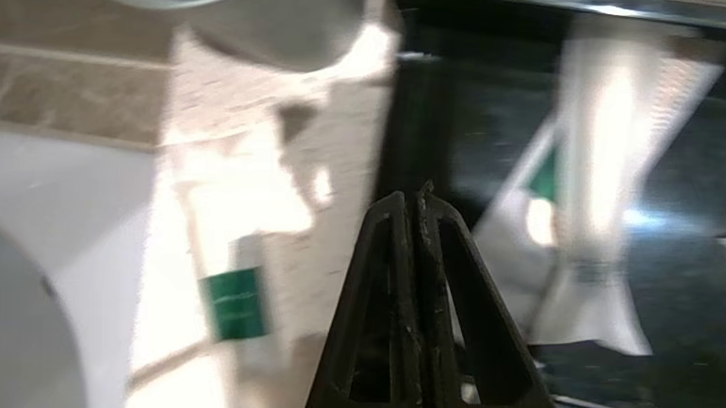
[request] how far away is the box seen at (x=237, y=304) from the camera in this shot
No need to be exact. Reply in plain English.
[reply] From where the picture was taken, the box seen at (x=237, y=304) is about 0.26 meters away.
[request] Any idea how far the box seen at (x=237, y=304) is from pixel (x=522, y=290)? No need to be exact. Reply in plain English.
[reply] The real-world distance between the box seen at (x=237, y=304) and pixel (x=522, y=290) is approximately 0.12 meters.
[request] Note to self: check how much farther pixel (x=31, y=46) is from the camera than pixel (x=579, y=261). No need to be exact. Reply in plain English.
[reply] The depth of pixel (x=31, y=46) exceeds that of pixel (x=579, y=261) by 0.38 meters.
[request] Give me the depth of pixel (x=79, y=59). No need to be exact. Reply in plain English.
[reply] From the viewpoint of this photo, pixel (x=79, y=59) is 0.58 meters away.
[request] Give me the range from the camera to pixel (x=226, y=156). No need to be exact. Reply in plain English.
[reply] Along the camera's viewing axis, pixel (x=226, y=156) is 0.27 meters out.
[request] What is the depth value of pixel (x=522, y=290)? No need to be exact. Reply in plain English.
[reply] From the lens, pixel (x=522, y=290) is about 0.23 meters away.
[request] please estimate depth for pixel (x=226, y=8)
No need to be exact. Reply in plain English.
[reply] The estimated depth of pixel (x=226, y=8) from the camera is 0.17 meters.
